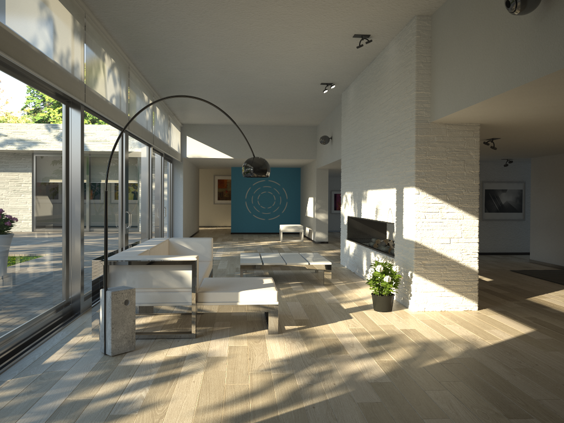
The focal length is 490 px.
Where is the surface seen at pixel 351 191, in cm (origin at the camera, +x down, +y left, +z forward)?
(-22, -112, 793)

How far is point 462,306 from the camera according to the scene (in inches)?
201

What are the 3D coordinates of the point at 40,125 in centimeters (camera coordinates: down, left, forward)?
(-68, 206, 416)

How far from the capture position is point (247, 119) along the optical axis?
11.7 m

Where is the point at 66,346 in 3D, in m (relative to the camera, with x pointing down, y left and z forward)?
(1.10, 1.67, 3.79)

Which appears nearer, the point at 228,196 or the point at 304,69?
the point at 304,69

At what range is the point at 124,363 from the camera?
3413mm

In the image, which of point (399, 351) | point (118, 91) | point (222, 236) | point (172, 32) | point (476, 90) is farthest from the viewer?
point (222, 236)

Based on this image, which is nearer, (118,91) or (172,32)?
(172,32)

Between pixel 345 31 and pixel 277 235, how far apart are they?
10.5m

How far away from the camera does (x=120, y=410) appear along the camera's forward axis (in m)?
2.66

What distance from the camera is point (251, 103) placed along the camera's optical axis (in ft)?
31.9

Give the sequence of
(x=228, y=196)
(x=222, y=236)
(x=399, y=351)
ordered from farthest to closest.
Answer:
(x=228, y=196)
(x=222, y=236)
(x=399, y=351)

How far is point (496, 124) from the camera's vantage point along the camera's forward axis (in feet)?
16.8

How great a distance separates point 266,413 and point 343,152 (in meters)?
6.34

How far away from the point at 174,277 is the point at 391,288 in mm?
2280

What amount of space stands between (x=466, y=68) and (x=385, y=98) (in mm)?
1848

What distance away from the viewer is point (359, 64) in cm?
687

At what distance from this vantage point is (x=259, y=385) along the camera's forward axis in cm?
302

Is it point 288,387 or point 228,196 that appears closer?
point 288,387

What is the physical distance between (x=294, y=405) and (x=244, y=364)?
74 cm

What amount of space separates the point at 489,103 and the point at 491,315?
2.16 m

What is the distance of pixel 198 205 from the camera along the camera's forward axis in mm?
16927
